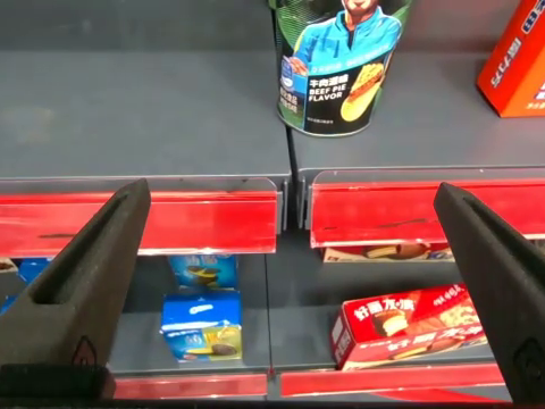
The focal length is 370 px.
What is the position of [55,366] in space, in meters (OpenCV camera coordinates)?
(-0.036, 0.027, 0.061)

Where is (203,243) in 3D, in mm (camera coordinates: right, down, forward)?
(-41, 23, 220)

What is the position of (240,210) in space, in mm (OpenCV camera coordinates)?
(-19, 4, 211)

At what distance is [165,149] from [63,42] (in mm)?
163

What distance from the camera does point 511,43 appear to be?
0.23 meters

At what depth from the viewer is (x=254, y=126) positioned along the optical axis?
238 millimetres

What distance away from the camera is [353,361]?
490mm

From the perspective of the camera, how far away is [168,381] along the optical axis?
0.51 meters

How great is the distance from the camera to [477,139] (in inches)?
9.17

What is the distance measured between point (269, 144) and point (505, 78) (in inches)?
6.22

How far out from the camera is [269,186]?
210 millimetres

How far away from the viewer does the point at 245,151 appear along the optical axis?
0.736ft

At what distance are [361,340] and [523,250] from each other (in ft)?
1.29

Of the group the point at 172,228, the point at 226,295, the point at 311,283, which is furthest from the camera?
the point at 311,283

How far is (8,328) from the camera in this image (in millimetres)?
67

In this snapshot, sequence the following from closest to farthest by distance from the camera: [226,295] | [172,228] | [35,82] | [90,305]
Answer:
1. [90,305]
2. [172,228]
3. [35,82]
4. [226,295]

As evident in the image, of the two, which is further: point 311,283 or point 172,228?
point 311,283

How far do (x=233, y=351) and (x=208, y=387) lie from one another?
0.243 feet

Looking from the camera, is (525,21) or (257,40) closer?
(525,21)

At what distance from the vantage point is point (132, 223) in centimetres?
10.4

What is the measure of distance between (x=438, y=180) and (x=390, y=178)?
0.03m

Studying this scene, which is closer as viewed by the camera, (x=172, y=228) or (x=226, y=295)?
(x=172, y=228)

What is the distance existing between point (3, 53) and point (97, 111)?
4.61 inches
